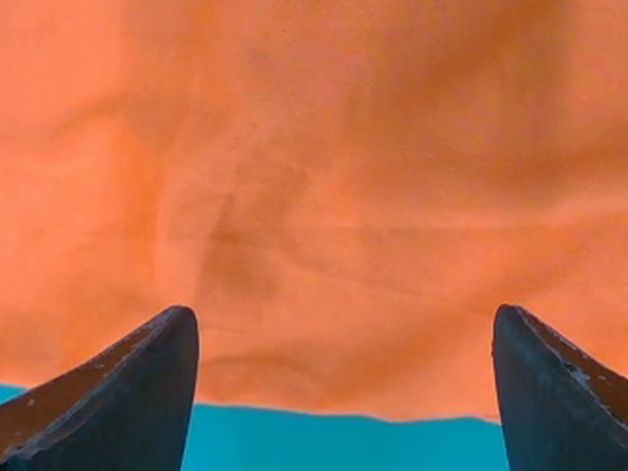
How much farther forward along the gripper's pointing direction is the orange cloth seen at (325, 42) than the fingertips, in millimeters?
Answer:
90 millimetres
What left-right shift would put the TCP in line with the orange cloth seen at (325, 42), in millimeters?
Answer:
6 millimetres left
